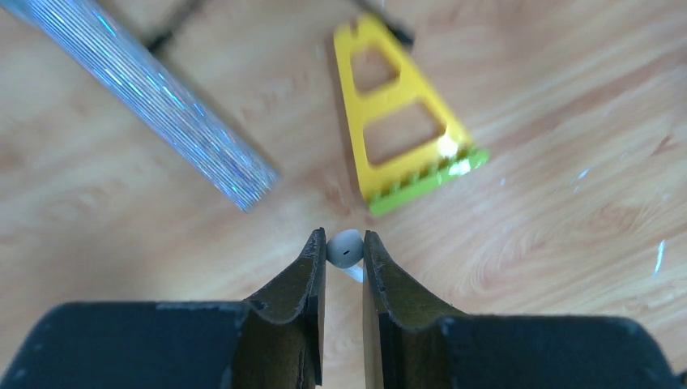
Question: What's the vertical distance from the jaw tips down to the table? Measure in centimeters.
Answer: 13.9

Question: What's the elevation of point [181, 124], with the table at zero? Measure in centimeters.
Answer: 3.7

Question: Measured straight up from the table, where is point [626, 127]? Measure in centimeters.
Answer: 0.0

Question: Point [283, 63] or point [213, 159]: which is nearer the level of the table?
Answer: point [283, 63]

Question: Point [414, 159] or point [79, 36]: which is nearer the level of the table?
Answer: point [414, 159]

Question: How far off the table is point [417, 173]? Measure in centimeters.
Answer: 1.8

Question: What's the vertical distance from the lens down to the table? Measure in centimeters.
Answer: 28.5

